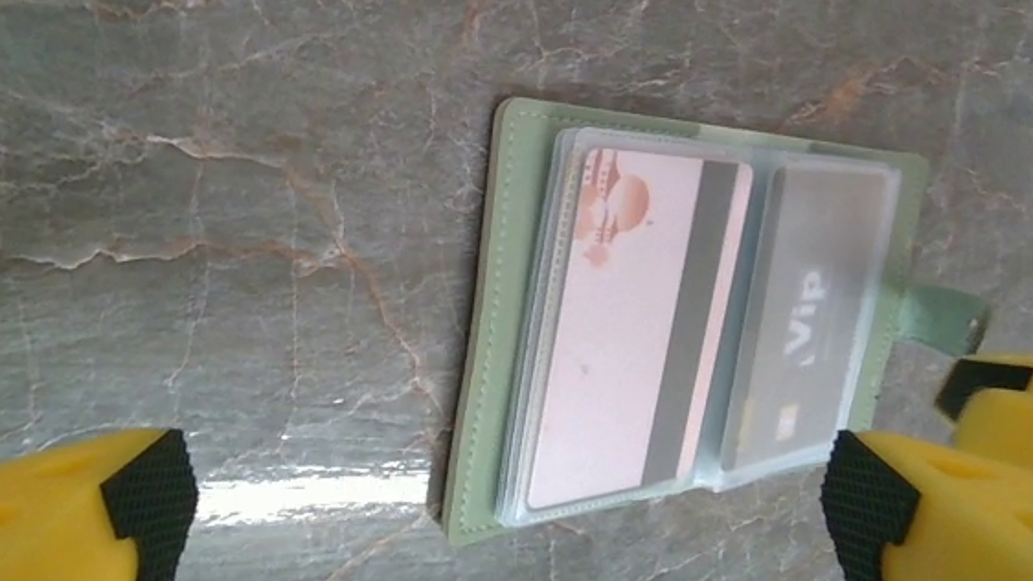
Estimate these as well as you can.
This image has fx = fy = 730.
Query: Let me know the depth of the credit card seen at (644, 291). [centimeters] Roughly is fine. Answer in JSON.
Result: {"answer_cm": 17}
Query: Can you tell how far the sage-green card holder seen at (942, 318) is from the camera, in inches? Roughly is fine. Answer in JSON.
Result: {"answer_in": 9}
